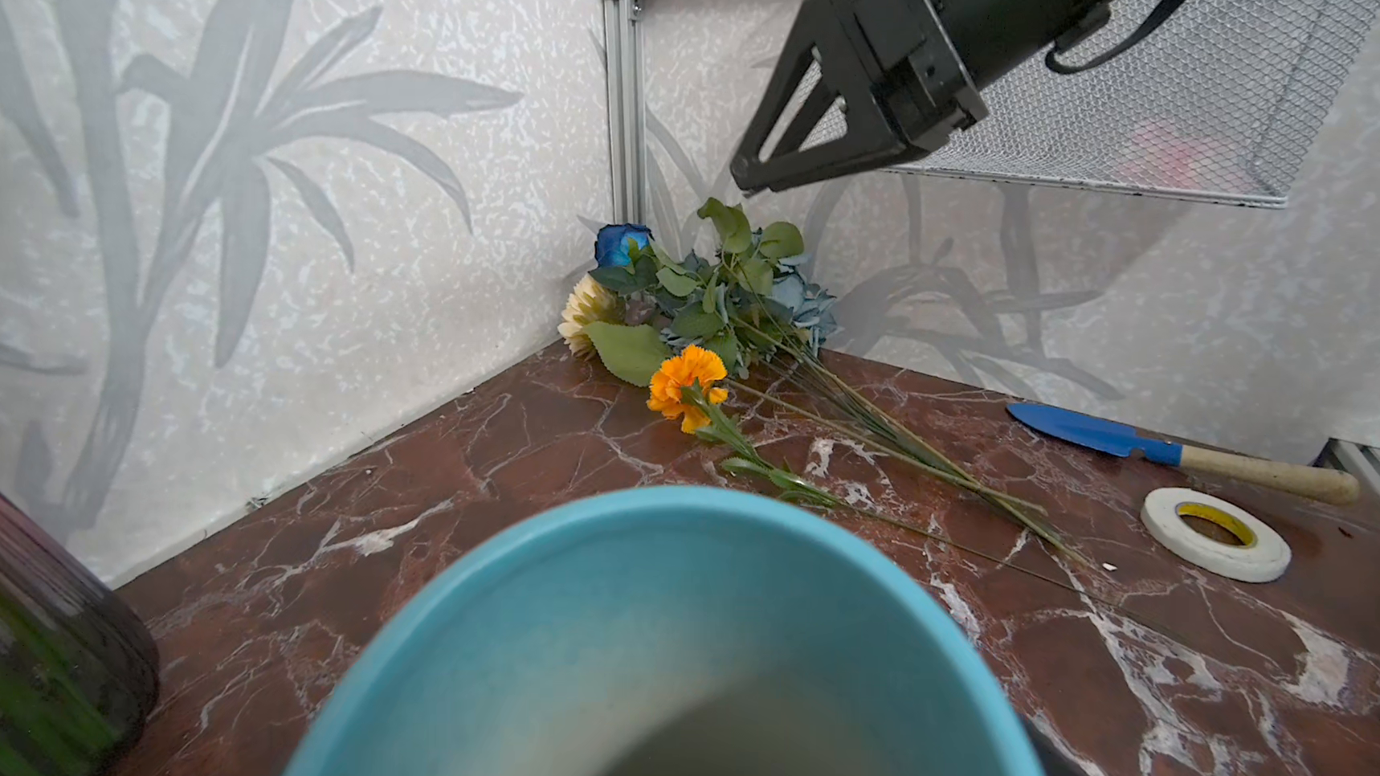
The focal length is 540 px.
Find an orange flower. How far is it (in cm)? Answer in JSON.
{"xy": [694, 366], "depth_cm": 47.0}
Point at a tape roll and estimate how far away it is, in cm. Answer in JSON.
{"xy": [1256, 561], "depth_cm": 34.1}
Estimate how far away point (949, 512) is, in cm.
39.4
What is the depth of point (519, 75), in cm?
56.6
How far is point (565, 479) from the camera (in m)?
0.423
